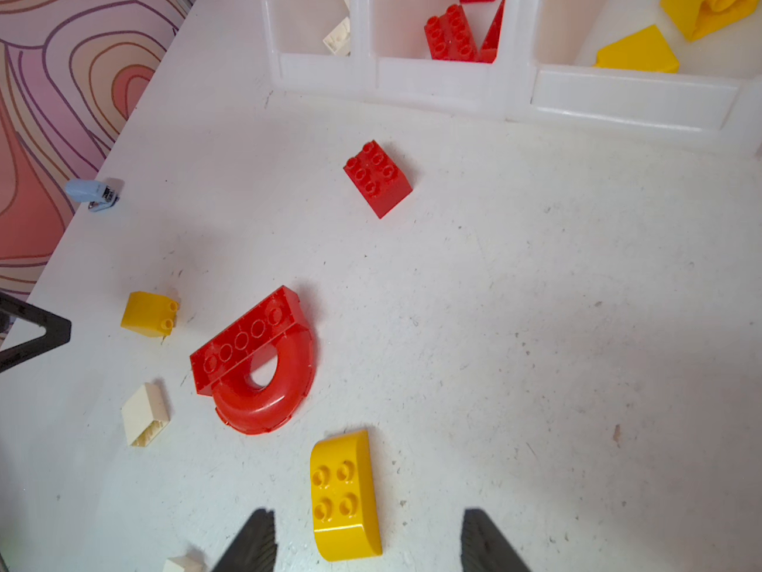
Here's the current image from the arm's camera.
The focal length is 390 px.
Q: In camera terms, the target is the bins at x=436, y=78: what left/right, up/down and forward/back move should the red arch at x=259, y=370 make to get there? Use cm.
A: 13.1 centimeters right, 19.1 centimeters up and 3.9 centimeters back
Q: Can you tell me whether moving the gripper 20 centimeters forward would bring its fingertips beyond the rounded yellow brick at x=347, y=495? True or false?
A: true
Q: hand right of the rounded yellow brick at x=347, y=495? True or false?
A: true
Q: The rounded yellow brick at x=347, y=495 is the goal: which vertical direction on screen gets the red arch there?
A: down
